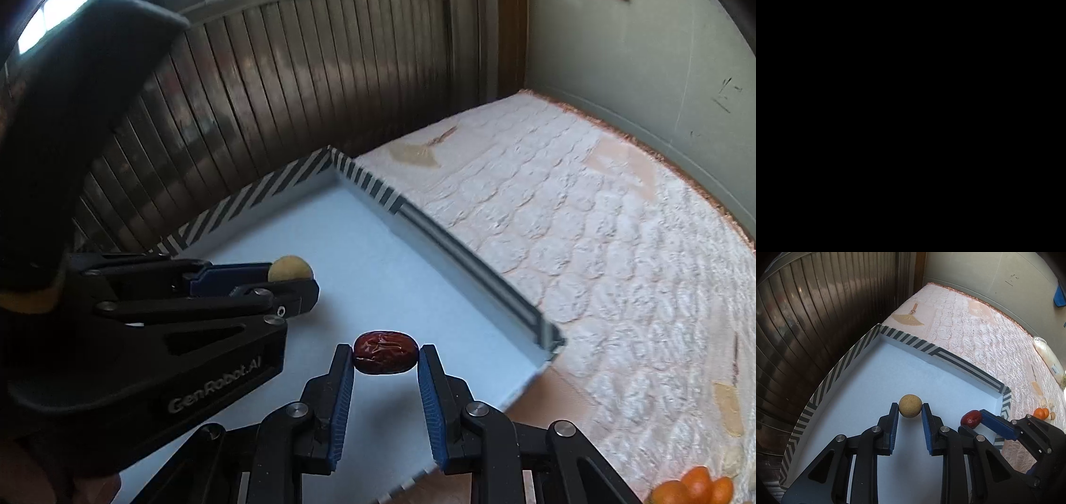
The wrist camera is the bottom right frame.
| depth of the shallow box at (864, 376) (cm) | 16.1 |
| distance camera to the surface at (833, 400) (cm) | 14.1 |
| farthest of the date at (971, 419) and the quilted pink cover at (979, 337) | quilted pink cover |
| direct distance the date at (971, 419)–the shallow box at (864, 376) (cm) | 14.8 |
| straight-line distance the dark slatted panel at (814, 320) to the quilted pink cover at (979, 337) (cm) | 36.0 |
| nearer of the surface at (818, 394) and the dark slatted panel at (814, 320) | surface at (818, 394) |
